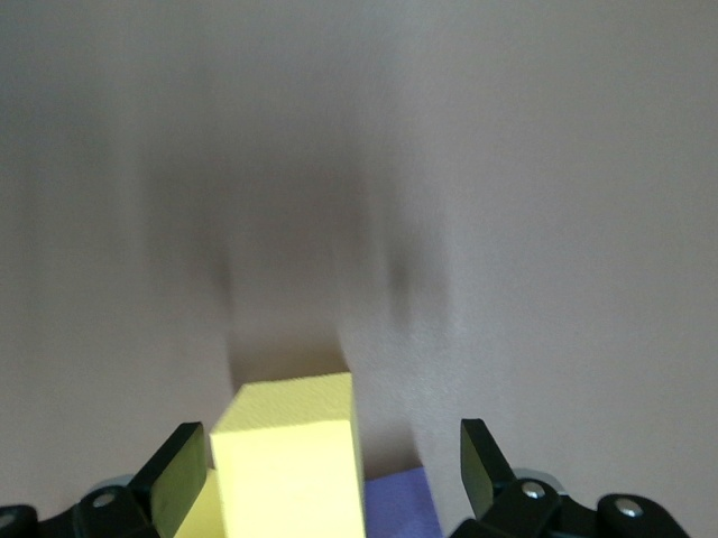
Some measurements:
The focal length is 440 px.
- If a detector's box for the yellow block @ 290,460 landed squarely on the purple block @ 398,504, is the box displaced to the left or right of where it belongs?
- Right
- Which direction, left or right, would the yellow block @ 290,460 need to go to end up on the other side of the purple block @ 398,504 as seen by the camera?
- Right
